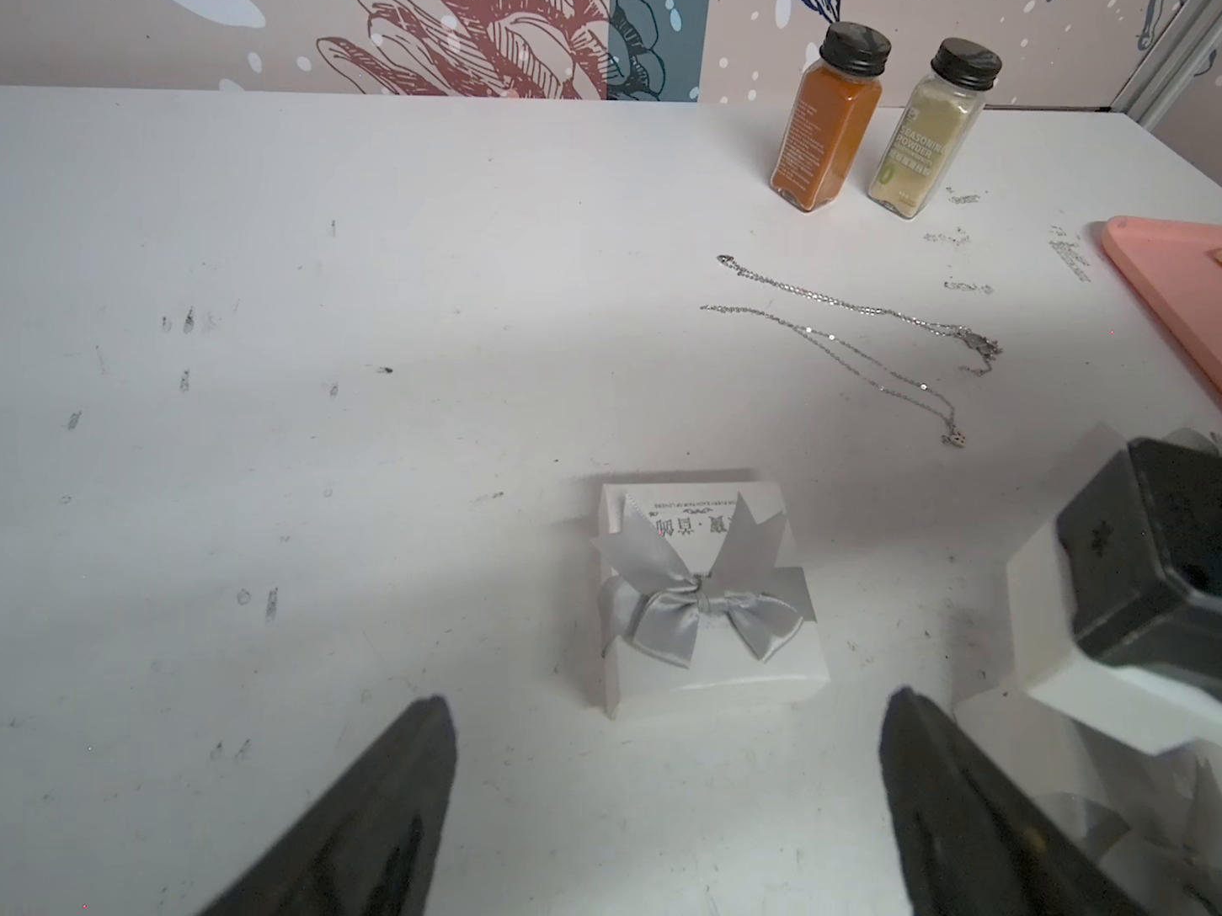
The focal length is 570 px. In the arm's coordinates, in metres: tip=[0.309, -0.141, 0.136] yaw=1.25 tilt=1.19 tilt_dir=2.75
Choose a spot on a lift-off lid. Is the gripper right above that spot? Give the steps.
Lift-off lid: pixel (704, 607)
Going straight down, the gripper lands at: (600, 821)
Offset right in the picture ≈ 0.028 m
Offset up in the picture ≈ 0.053 m
Picture right, in the arm's axes = (cos(yaw), sin(yaw)) = (cos(1.25), sin(1.25)) = (0.315, 0.949)
Picture up, in the arm's axes = (-sin(yaw), cos(yaw)) = (-0.949, 0.315)
Move = offset right × picture right + offset up × picture up = 0.028 × (0.315, 0.949) + 0.053 × (-0.949, 0.315) = (-0.041, 0.043) m
New position = tip + move = (0.309, -0.141) + (-0.041, 0.043) = (0.268, -0.098) m
Length of the move = √((-0.041)² + 0.043²) = 0.059 m
Lined up (within 0.02 m)? 0.059 ≥ 0.02, so no
